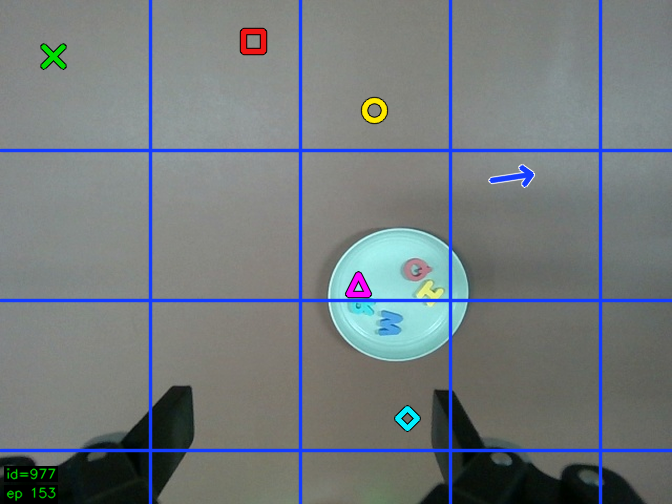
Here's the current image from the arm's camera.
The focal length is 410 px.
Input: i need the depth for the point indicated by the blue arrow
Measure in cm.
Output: About 57.0 centimeters.
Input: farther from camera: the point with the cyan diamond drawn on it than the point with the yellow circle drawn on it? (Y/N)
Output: Y
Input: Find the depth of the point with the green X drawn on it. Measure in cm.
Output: It's roughly 52.9 centimeters from the lens.
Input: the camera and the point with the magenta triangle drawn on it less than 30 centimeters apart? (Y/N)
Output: N
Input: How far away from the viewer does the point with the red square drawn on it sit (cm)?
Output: 52.8 centimeters.
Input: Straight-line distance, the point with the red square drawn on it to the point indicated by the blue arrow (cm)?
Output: It comes to 41.9 centimeters.
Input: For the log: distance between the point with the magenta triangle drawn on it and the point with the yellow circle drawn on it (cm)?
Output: My estimate is 24.4 centimeters.
